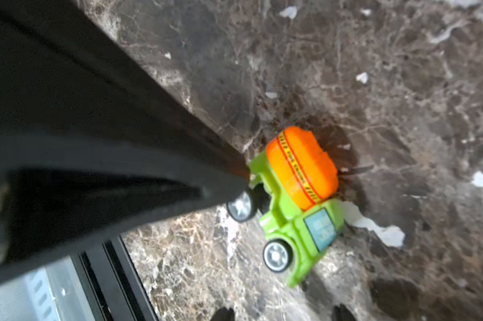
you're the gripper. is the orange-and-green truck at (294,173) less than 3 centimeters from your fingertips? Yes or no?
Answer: no
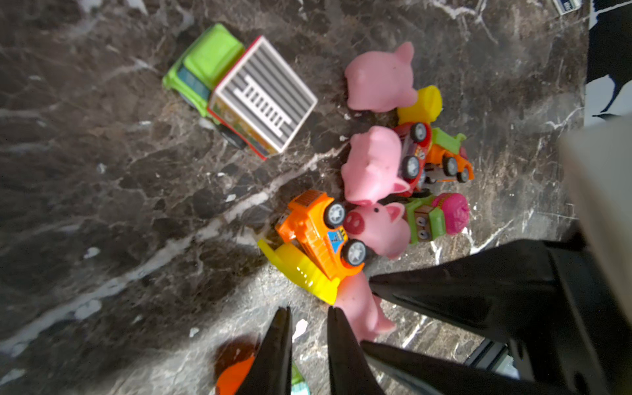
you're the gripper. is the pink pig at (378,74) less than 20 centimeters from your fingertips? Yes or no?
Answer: yes
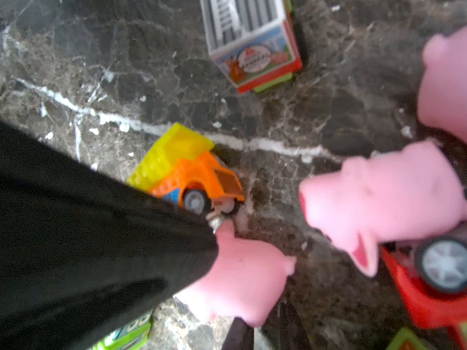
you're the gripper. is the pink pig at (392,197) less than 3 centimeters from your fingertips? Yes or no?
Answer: no
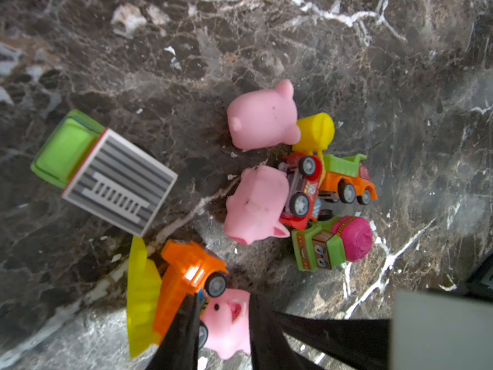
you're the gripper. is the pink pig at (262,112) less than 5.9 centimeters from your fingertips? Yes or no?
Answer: no
